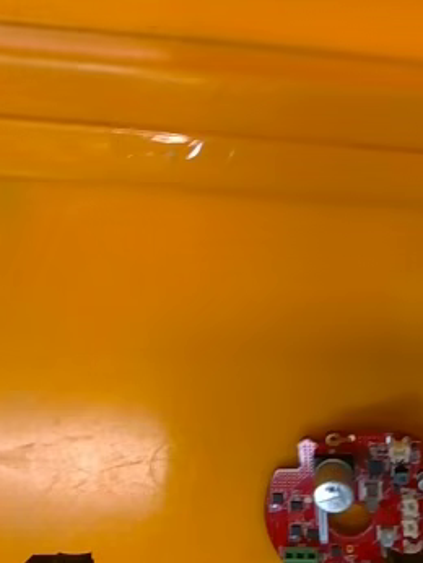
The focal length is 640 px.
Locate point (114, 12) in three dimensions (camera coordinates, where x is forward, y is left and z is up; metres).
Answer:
(0.209, 0.032, 0.088)

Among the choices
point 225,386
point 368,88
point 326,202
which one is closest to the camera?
point 368,88

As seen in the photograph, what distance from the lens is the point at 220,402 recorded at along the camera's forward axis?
26.4 cm

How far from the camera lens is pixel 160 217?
0.235 meters

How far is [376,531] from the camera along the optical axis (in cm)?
27.8

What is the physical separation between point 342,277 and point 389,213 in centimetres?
3.0

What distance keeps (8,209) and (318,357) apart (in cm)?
13.1

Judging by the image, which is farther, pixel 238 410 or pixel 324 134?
pixel 238 410

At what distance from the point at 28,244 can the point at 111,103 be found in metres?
0.096

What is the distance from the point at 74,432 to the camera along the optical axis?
10.61 inches

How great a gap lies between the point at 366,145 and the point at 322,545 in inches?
7.77

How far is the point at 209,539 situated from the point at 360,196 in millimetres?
191

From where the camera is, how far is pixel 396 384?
261mm

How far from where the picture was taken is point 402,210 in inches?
9.18

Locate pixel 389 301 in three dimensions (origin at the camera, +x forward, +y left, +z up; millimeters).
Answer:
(247, -70, -8)

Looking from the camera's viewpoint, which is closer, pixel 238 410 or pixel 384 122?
pixel 384 122

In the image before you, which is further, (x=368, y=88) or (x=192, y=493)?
(x=192, y=493)

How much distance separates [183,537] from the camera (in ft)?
0.953

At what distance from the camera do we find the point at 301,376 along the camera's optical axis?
0.259 meters

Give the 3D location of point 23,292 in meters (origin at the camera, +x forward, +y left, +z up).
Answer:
(0.246, 0.071, -0.004)

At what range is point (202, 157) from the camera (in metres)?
0.164

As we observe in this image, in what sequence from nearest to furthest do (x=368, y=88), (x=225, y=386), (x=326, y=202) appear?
(x=368, y=88)
(x=326, y=202)
(x=225, y=386)

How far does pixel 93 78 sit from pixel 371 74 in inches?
3.71
